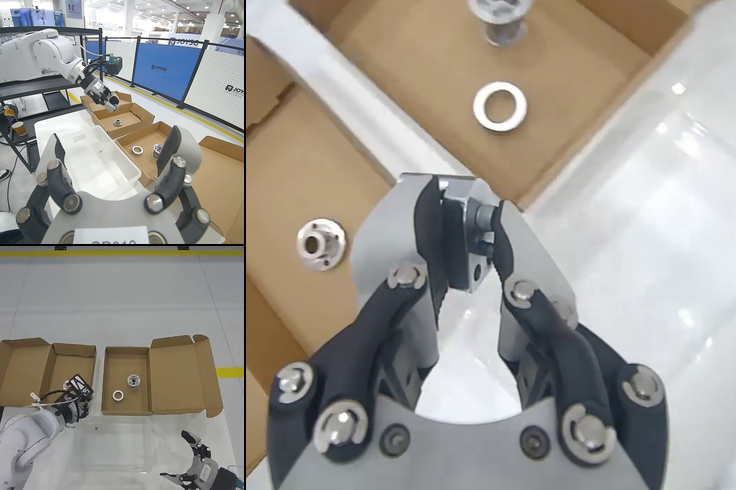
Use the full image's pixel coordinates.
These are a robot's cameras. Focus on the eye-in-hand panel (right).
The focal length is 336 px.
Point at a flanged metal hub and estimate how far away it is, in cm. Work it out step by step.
Position in the image: (323, 243)
Edge pixels: (321, 218), (321, 270)
Size in the image = 270 - 218 = 52 px
Real size ≈ 5.7 cm
Distance = focal length × real size / size in the image = 336 × 5.7 / 52 = 36.8 cm
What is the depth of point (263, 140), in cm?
38.2
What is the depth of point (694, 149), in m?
0.31
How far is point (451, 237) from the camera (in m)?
0.14
